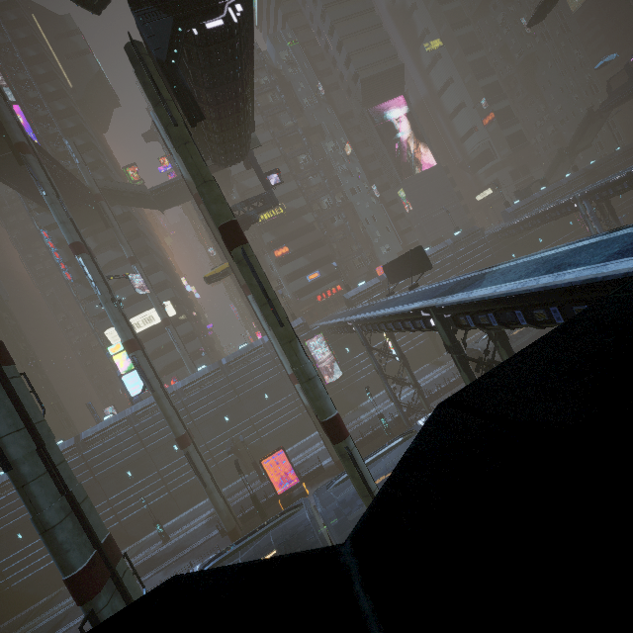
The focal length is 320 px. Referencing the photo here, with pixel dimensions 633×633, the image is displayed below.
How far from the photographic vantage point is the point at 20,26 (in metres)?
49.2

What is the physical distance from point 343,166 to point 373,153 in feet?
26.8

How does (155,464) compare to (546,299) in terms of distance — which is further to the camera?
(155,464)

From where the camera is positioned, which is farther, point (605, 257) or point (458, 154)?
point (458, 154)

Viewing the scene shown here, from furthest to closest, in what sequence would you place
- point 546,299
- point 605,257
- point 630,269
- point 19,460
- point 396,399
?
point 396,399
point 19,460
point 546,299
point 605,257
point 630,269

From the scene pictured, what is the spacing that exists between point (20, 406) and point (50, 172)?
3519cm

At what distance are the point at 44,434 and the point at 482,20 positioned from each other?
364 ft

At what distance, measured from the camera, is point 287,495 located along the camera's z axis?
28.0 metres

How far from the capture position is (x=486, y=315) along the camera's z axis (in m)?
12.7

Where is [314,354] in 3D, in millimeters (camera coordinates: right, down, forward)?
(-325, 5012, 41656)

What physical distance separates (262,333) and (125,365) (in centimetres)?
2750

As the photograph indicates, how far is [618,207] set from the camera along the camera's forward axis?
2072 inches

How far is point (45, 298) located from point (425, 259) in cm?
8285

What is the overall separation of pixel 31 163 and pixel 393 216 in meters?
51.8

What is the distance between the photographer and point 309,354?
136 ft

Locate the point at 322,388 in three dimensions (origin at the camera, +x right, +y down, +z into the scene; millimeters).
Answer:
(268, 2984, 13172)

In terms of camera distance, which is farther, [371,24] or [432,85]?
[432,85]

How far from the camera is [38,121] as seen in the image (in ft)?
159

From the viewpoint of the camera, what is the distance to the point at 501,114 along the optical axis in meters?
69.8

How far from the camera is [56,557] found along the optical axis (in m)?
11.0

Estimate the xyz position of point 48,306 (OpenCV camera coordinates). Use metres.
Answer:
(-59.54, -2.31, 70.44)

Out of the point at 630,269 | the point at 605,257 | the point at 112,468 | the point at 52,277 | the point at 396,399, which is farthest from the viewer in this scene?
the point at 52,277

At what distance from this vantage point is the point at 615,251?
8.60 meters
